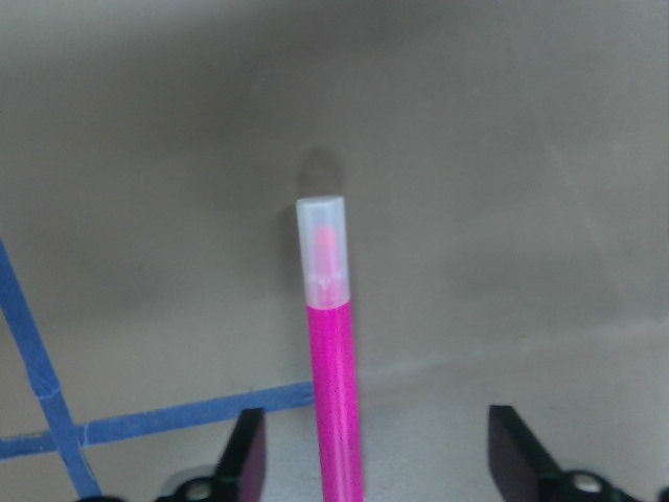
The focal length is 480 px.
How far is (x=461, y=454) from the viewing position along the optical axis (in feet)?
0.66

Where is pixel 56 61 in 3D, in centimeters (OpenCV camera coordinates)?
(-9.4, -6.3, 16.0)

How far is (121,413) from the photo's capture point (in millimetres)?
194

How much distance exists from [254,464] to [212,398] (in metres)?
0.07

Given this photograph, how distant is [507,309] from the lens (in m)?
0.18

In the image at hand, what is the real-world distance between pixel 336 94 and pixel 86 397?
0.15 meters

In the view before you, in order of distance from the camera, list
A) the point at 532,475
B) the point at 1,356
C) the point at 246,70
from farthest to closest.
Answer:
the point at 1,356 → the point at 246,70 → the point at 532,475

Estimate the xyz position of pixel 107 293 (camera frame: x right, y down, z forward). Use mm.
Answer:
(-87, 16, 181)

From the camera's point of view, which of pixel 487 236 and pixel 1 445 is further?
pixel 1 445

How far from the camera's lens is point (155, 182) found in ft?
0.56

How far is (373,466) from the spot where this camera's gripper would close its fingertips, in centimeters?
5.2

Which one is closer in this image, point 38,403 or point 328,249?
point 328,249

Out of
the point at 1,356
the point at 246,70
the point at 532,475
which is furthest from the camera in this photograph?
the point at 1,356

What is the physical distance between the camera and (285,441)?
0.649 feet

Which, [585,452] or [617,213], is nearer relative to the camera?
[617,213]

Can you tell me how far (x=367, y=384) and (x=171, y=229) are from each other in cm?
9.5

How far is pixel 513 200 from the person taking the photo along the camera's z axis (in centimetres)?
17.3

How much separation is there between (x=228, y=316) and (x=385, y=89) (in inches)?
3.94

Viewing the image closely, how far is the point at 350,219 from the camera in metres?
0.17

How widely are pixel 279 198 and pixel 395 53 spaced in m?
0.06

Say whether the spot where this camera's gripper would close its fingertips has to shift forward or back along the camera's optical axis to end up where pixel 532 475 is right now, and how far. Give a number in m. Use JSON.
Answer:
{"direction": "back", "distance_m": 0.046}

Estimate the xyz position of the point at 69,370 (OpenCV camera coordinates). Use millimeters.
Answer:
(-106, 47, 190)

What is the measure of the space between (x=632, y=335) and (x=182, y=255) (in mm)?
174

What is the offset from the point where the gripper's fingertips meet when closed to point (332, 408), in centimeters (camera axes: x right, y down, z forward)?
(-1.4, 0.1, 2.1)

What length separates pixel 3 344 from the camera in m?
0.19

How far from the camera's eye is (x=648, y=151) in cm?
16.8

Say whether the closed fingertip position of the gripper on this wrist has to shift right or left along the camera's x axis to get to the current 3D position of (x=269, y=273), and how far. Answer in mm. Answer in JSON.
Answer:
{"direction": "left", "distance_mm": 38}
